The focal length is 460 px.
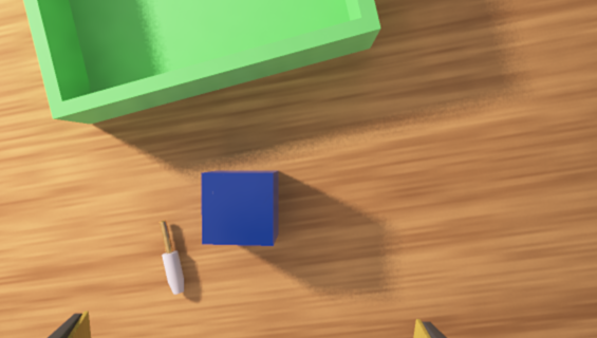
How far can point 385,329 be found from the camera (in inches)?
9.62

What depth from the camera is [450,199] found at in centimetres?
24.2

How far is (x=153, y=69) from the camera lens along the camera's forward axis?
0.787 ft

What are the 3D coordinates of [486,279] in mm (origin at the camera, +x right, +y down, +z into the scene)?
(94, 56, 242)

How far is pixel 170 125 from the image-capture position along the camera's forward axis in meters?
0.24

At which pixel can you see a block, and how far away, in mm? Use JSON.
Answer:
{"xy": [240, 207], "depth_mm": 211}

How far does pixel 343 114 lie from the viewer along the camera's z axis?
242 mm

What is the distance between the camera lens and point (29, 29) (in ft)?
0.80

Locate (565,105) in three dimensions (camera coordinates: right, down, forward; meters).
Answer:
(0.129, -0.031, 0.239)

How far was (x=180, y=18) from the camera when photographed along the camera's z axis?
0.24 metres

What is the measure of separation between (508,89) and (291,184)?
11.7 centimetres

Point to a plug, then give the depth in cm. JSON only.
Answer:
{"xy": [171, 262], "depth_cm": 23.8}

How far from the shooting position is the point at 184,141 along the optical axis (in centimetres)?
24.4
